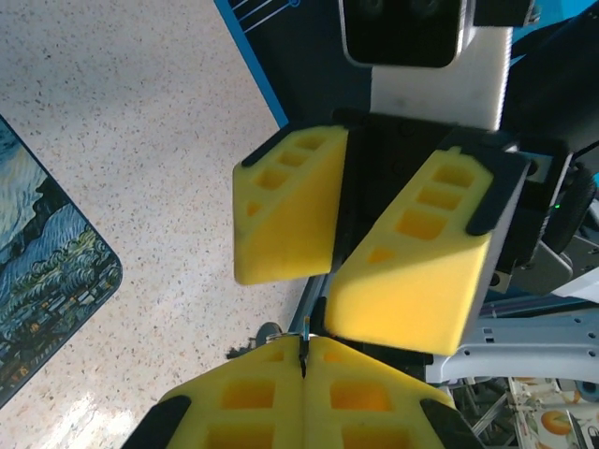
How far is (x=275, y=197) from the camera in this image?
4.06 inches

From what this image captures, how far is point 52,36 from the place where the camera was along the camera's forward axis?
282mm

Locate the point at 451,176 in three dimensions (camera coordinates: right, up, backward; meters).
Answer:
(0.044, 0.014, -0.105)

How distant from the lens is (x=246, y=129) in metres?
0.50

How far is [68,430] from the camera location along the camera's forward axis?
0.22 metres

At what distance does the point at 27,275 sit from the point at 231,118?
357 mm

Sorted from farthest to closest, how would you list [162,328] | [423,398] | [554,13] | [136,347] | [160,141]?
[554,13]
[160,141]
[162,328]
[136,347]
[423,398]

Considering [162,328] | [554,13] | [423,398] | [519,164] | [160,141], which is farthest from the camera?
[554,13]

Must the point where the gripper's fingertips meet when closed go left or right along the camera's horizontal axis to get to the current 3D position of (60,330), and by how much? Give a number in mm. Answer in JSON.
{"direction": "left", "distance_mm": 109}

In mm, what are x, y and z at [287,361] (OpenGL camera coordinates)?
(-2, -29, -77)

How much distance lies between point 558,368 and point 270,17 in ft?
1.95

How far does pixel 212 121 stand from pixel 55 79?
0.595 ft

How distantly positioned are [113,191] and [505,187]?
0.28 m

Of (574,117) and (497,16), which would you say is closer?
(497,16)

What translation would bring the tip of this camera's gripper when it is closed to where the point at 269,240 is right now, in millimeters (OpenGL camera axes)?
(-10, 30, -8)

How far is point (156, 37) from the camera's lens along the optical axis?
38.9cm

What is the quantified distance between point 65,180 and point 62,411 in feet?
0.50

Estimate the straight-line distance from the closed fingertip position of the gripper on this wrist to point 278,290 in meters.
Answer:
0.37

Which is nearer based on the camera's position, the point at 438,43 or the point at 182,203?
the point at 438,43

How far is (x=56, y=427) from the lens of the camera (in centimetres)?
21.3

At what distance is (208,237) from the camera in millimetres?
373

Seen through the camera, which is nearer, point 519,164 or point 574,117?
point 519,164

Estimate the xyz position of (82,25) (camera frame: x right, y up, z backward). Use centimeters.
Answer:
(-18.6, 17.1, -31.0)

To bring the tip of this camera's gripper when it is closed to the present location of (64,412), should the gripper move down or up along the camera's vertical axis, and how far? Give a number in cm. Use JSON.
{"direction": "down", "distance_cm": 8.1}

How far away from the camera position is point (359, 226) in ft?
0.51

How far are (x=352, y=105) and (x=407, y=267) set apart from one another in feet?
1.87

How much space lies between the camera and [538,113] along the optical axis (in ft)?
0.55
